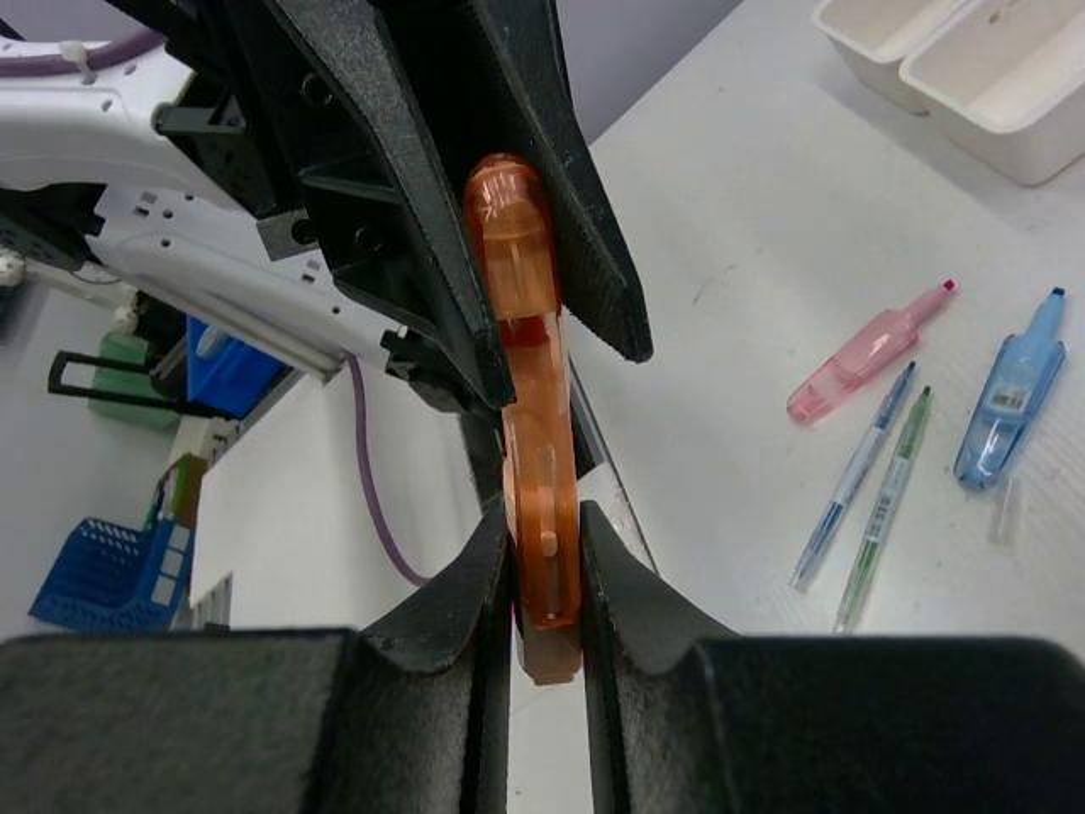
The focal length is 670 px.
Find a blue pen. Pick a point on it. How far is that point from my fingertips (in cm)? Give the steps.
Where the fingertips would meet: at (549, 498), depth ≈ 14.9 cm
Blue pen: at (875, 436), depth ≈ 36.9 cm
Ahead = object depth - fingertip depth = 36.9 - 14.9 = 22.0 cm
Right of the fingertips ≈ 17.9 cm
Down from the fingertips ≈ -0.7 cm
Straight-line distance = √(ahead² + right² + down²) = √(22.0² + 17.9² + (-0.7)²) = 28.4 cm
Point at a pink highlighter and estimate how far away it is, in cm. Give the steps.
Pixel: (890, 331)
Edges: (790, 416), (952, 282)
Apparent span = √((952 - 790)² + (416 - 282)²) = 210 px
Actual span ≈ 11.7 cm
Distance = focal length · actual span / apparent span = 670 · 11.7 / 210 = 37.3 cm
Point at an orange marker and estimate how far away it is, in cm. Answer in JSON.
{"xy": [506, 211], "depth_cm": 9.2}
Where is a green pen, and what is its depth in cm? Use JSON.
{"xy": [890, 492], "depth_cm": 35.2}
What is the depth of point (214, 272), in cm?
42.3
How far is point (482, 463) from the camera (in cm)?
57.9
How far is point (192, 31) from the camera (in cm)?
21.3
